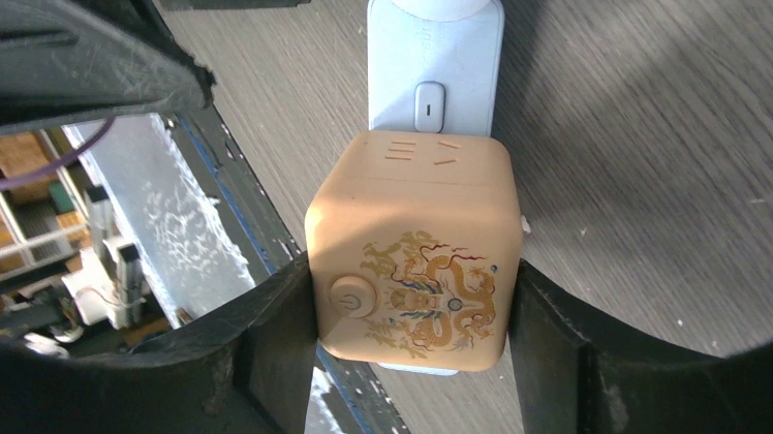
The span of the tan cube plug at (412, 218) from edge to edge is 5.4 cm.
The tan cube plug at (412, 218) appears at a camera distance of 10.9 cm.
